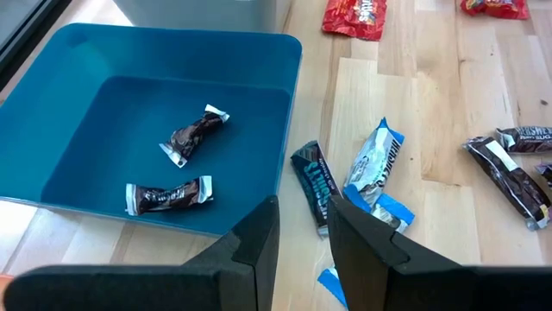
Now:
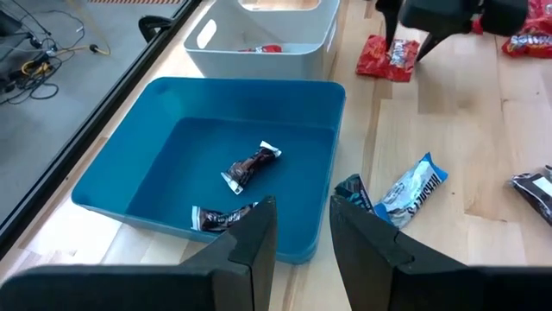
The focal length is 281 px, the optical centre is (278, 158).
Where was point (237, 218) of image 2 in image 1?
[181, 195]
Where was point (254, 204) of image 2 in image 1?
[202, 178]
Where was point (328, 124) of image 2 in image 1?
[282, 85]
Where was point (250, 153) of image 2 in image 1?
[193, 119]
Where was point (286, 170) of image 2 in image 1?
[236, 138]
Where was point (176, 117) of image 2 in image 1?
[100, 76]
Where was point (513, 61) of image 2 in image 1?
[471, 20]
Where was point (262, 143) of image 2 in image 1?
[207, 107]
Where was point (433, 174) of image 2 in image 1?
[393, 139]
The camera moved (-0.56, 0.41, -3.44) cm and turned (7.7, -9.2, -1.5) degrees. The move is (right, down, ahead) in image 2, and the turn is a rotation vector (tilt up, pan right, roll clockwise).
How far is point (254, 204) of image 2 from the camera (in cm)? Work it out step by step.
Match in image 1: (202, 178)
Lens distortion: small
Corrected for the turn = (202, 178) rotated by (-7.7, 9.2, 1.5) degrees = (247, 214)
Disparity in y = 214 - 204 = 10 px
Pixels from centre = 214 - 158 = 56 px
Depth = (focal length · move down - pixels from centre · move ahead) / disparity = (281 · 0.41 - 56 · (-3.44)) / 10 = (115.21 - (-192.64)) / 10 = 307.85 / 10 = 30.8 cm
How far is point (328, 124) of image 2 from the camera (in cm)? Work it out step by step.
Match in image 1: (282, 85)
Lens distortion: small
Corrected for the turn = (282, 85) rotated by (-7.7, 9.2, 1.5) degrees = (328, 124)
Disparity in x = 328 - 328 = 0 px, too small to triangulate
Depth ≈ 34.3 cm
